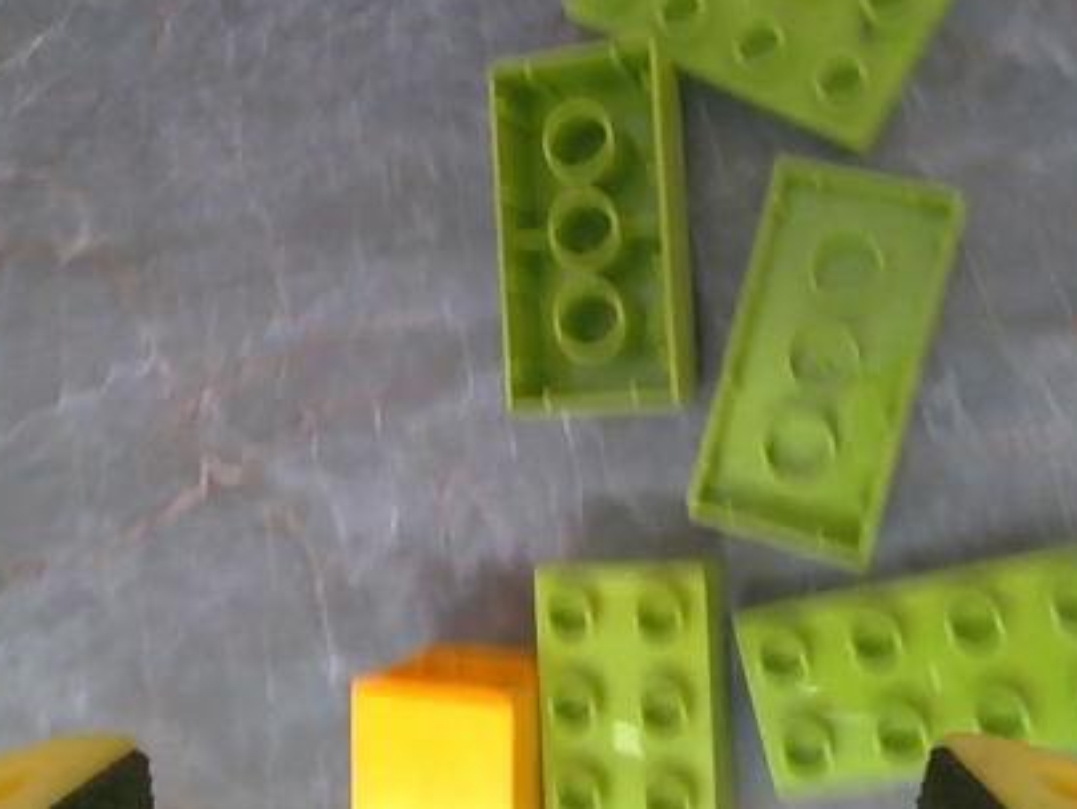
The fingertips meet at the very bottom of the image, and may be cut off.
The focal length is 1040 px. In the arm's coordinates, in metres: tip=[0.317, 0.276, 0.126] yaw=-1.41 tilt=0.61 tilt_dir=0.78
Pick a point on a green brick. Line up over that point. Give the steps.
Green brick: pixel (634, 738)
Spot straight below the gripper: (744, 603)
Gap right in the picture ≈ -0.018 m
Gap up in the picture ≈ -0.023 m
Picture right, in the arm's axes = (cos(yaw), sin(yaw)) = (cos(-1.41), sin(-1.41)) = (0.160, -0.987)
Picture up, in the arm's axes = (-sin(yaw), cos(yaw)) = (0.987, 0.160)
Move = gap right * picture right + gap up * picture up = -0.018 * (0.160, -0.987) + (-0.023) * (0.987, 0.160) = (-0.026, 0.014) m
New position = tip + move = (0.317, 0.276) + (-0.026, 0.014) = (0.291, 0.290) m
Length of the move = sqrt((-0.026)^2 + 0.014^2) = 0.030 m
Already lined up (within 0.02 m)? 0.030 >= 0.02, so no
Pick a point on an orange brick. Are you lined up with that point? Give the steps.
Orange brick: pixel (445, 786)
Spot straight below the gripper: (744, 603)
Gap right in the picture ≈ -0.049 m
Gap up in the picture ≈ -0.031 m
Picture right, in the arm's axes = (cos(yaw), sin(yaw)) = (cos(-1.41), sin(-1.41)) = (0.160, -0.987)
Picture up, in the arm's axes = (-sin(yaw), cos(yaw)) = (0.987, 0.160)
Move = gap right * picture right + gap up * picture up = -0.049 * (0.160, -0.987) + (-0.031) * (0.987, 0.160) = (-0.038, 0.043) m
New position = tip + move = (0.317, 0.276) + (-0.038, 0.043) = (0.279, 0.319) m
Length of the move = sqrt((-0.038)^2 + 0.043^2) = 0.057 m
Lined up (within 0.02 m)? 0.057 >= 0.02, so no
